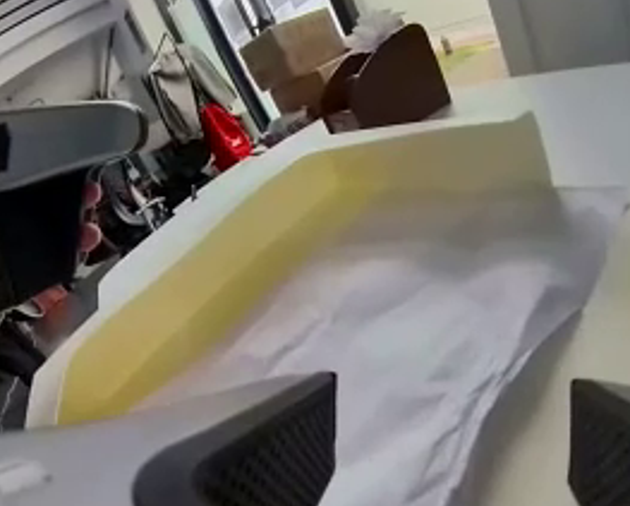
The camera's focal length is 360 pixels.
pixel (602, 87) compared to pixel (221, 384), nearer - pixel (221, 384)
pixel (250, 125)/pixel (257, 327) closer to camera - pixel (257, 327)
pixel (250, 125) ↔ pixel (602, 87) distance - 333.6 centimeters
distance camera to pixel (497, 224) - 19.2 centimeters
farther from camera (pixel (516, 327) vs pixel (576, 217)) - pixel (576, 217)
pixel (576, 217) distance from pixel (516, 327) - 8.1 centimeters
